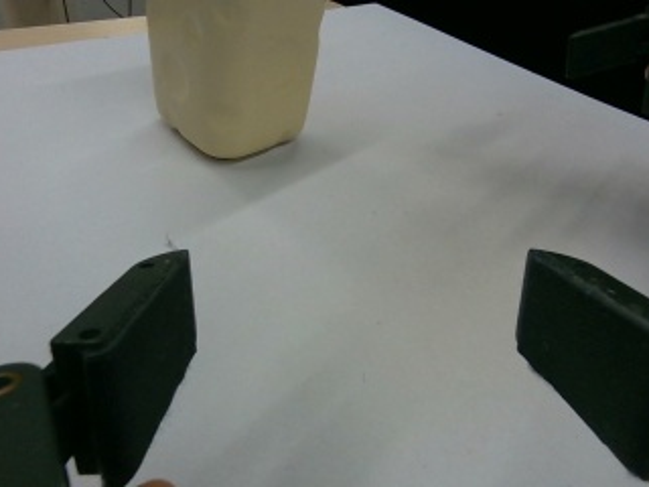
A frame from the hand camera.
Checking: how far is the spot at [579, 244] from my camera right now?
~11.5 inches

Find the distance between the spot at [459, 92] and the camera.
~17.7 inches

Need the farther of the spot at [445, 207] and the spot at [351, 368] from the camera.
the spot at [445, 207]

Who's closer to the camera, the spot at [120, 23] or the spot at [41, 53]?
the spot at [41, 53]

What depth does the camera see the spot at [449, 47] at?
~21.7 inches

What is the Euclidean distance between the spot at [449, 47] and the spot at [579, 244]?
~14.1 inches

